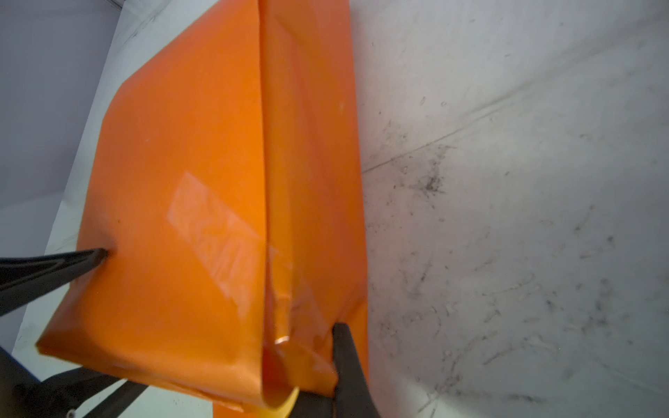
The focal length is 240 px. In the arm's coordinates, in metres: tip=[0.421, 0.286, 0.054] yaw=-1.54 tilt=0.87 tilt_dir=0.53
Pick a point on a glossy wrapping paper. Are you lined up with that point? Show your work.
Glossy wrapping paper: pixel (224, 209)
Going straight down, the gripper lands at: (331, 337)
Gap right in the image: about -0.015 m
Gap up in the image: about 0.042 m
Image right, in the arm's axes = (cos(yaw), sin(yaw)) = (cos(-1.54), sin(-1.54)) = (0.031, -1.000)
Image up, in the arm's axes = (-sin(yaw), cos(yaw)) = (1.000, 0.031)
Move = gap right * image right + gap up * image up = -0.015 * (0.031, -1.000) + 0.042 * (1.000, 0.031) = (0.042, 0.016) m
New position = tip + move = (0.421, 0.286) + (0.042, 0.016) = (0.463, 0.302) m
Length of the move = sqrt(0.042^2 + 0.016^2) = 0.045 m
Lined up (within 0.02 m)? 0.045 >= 0.02, so no
